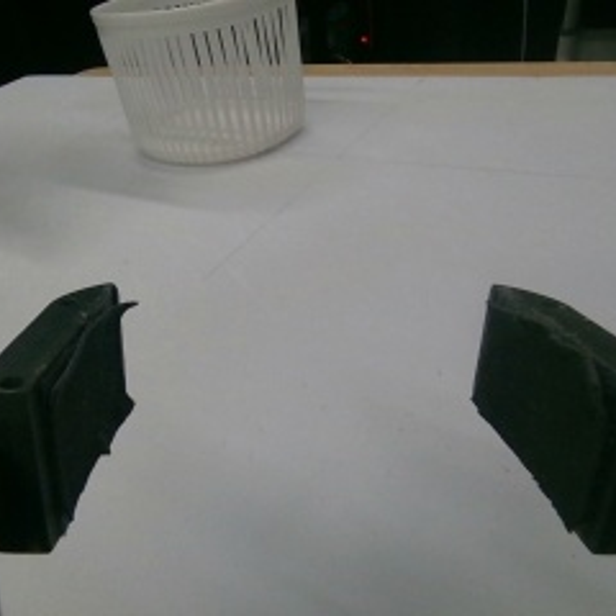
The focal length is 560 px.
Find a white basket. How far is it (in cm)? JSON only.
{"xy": [201, 55], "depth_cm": 31.5}
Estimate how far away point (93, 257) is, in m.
0.292
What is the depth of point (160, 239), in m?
0.294
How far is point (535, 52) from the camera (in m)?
1.478
